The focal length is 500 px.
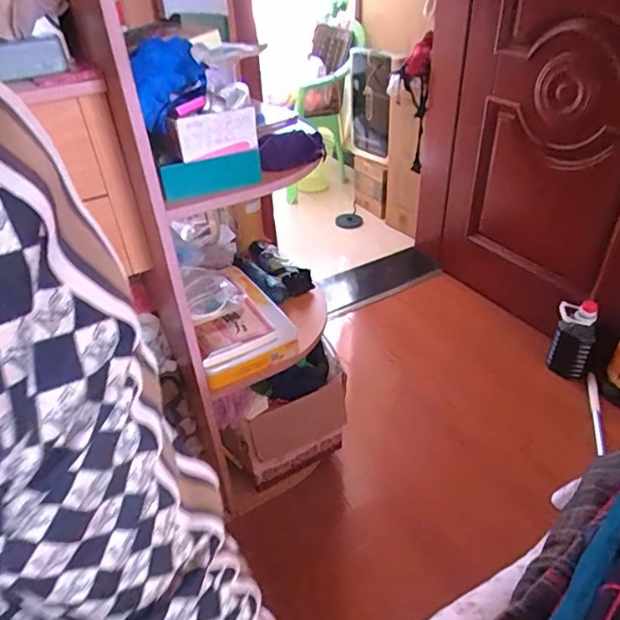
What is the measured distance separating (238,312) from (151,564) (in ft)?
2.847

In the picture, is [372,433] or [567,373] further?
[372,433]

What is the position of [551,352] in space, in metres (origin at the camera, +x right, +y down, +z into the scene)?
(0.797, 0.140, 1.646)

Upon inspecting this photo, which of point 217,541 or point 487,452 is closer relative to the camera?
point 217,541

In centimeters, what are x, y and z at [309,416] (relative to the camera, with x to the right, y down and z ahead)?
(-0.1, 26.8, 125.1)

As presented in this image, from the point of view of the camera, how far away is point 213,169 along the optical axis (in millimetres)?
849

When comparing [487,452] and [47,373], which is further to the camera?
[487,452]

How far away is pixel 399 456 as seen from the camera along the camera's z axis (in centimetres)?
171.0

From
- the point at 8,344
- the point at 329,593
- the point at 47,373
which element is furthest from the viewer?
the point at 329,593

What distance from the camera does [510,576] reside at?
2.142ft

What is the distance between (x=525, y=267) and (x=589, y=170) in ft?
1.799

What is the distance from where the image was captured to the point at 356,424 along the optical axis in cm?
178.3

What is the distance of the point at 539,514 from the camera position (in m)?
1.366

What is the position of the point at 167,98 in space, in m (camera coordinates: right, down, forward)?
(-0.218, -0.325, 0.763)

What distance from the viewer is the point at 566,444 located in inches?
57.82

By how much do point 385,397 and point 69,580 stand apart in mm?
1682

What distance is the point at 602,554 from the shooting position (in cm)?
51.3

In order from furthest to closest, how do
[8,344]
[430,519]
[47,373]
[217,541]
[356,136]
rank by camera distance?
[356,136], [430,519], [217,541], [47,373], [8,344]

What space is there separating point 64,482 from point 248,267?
3.838ft

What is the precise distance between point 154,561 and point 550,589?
1.637 feet

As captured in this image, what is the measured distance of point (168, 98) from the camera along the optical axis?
76.3cm

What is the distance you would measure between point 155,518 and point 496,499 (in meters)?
1.433

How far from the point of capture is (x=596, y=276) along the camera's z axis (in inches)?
58.05
